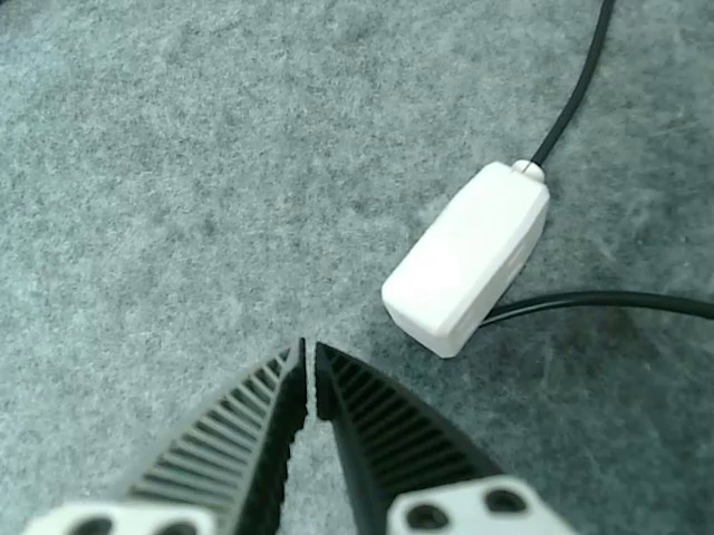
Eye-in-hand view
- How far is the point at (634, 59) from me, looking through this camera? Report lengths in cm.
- 17.4cm.
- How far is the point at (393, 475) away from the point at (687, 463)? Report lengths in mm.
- 113mm.
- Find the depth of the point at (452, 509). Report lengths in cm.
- 6.9cm.
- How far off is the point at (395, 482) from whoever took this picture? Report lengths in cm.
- 8.0cm.
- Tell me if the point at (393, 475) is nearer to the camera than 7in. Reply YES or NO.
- YES.
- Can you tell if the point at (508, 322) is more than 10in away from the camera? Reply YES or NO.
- NO.
